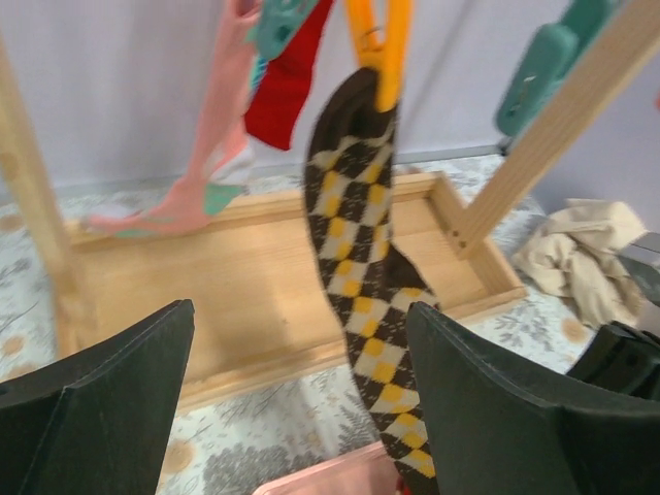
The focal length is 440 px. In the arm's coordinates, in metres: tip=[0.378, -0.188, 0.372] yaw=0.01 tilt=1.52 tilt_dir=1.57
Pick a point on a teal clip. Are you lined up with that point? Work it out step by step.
Teal clip: pixel (561, 40)
Spot straight below the gripper: (216, 489)
Offset right in the image ≈ 0.077 m
Offset up in the image ≈ 0.076 m
Image right, in the arm's axes = (cos(yaw), sin(yaw)) = (cos(0.01), sin(0.01)) = (1.000, 0.010)
Image up, in the arm's axes = (-sin(yaw), cos(yaw)) = (-0.010, 1.000)
Move = offset right × image right + offset up × image up = 0.077 × (1.000, 0.010) + 0.076 × (-0.010, 1.000) = (0.076, 0.077) m
Goal = tip + move = (0.378, -0.188) + (0.076, 0.077) = (0.454, -0.111) m
Distance to move = √(0.076² + 0.077²) = 0.108 m
Lined up (within 0.02 m)? 0.108 ≥ 0.02, so no
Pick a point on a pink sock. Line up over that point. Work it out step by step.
Pink sock: pixel (203, 191)
Spot straight below the gripper: (216, 489)
Offset right in the image ≈ -0.051 m
Offset up in the image ≈ 0.211 m
Image right, in the arm's axes = (cos(yaw), sin(yaw)) = (cos(0.01), sin(0.01)) = (1.000, 0.010)
Image up, in the arm's axes = (-sin(yaw), cos(yaw)) = (-0.010, 1.000)
Move = offset right × image right + offset up × image up = -0.051 × (1.000, 0.010) + 0.211 × (-0.010, 1.000) = (-0.053, 0.210) m
Goal = tip + move = (0.378, -0.188) + (-0.053, 0.210) = (0.325, 0.022) m
Distance to move = √((-0.053)² + 0.210²) = 0.217 m
Lined up before moving (within 0.02 m)? 0.217 ≥ 0.02, so no
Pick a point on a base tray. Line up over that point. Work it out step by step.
Base tray: pixel (236, 267)
Spot straight below the gripper: (216, 489)
Offset right in the image ≈ -0.005 m, after correcting for the viewing angle (in raw pixels, the point is right of the landing spot)
Offset up in the image ≈ 0.255 m
Image right, in the arm's axes = (cos(yaw), sin(yaw)) = (cos(0.01), sin(0.01)) = (1.000, 0.010)
Image up, in the arm's axes = (-sin(yaw), cos(yaw)) = (-0.010, 1.000)
Move = offset right × image right + offset up × image up = -0.005 × (1.000, 0.010) + 0.255 × (-0.010, 1.000) = (-0.008, 0.255) m
Goal = tip + move = (0.378, -0.188) + (-0.008, 0.255) = (0.370, 0.067) m
Distance to move = √((-0.008)² + 0.255²) = 0.255 m
Lined up before moving (within 0.02 m)? 0.255 ≥ 0.02, so no
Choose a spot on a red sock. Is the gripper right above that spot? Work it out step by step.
Red sock: pixel (285, 87)
Spot straight below the gripper: (216, 489)
Offset right in the image ≈ 0.015 m
Offset up in the image ≈ 0.363 m
Image right, in the arm's axes = (cos(yaw), sin(yaw)) = (cos(0.01), sin(0.01)) = (1.000, 0.010)
Image up, in the arm's axes = (-sin(yaw), cos(yaw)) = (-0.010, 1.000)
Move = offset right × image right + offset up × image up = 0.015 × (1.000, 0.010) + 0.363 × (-0.010, 1.000) = (0.011, 0.363) m
Goal = tip + move = (0.378, -0.188) + (0.011, 0.363) = (0.389, 0.175) m
Distance to move = √(0.011² + 0.363²) = 0.363 m
Lined up (within 0.02 m)? 0.363 ≥ 0.02, so no
